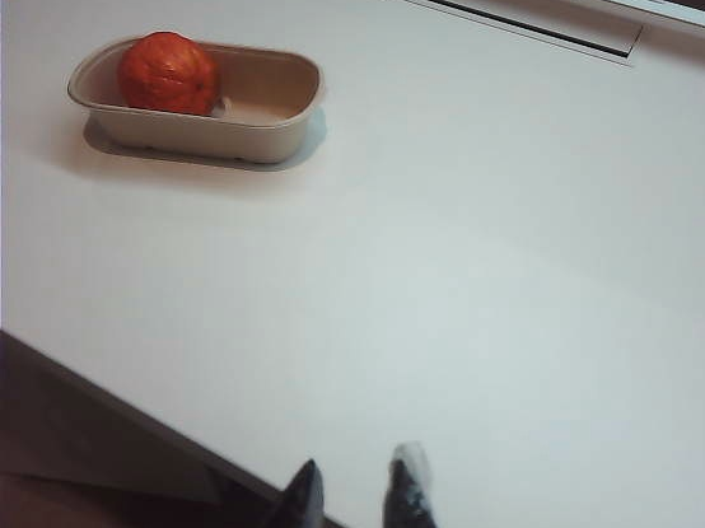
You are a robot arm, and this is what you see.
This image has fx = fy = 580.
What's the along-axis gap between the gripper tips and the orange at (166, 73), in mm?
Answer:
Around 369 mm
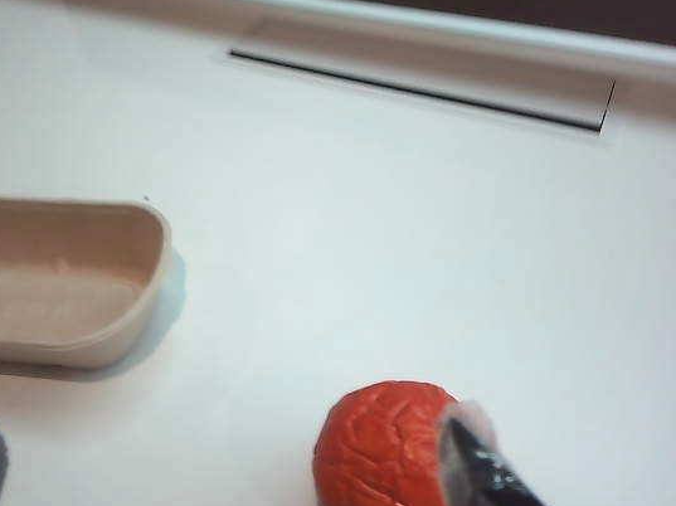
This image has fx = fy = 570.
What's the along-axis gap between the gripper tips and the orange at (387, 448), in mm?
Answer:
Around 77 mm
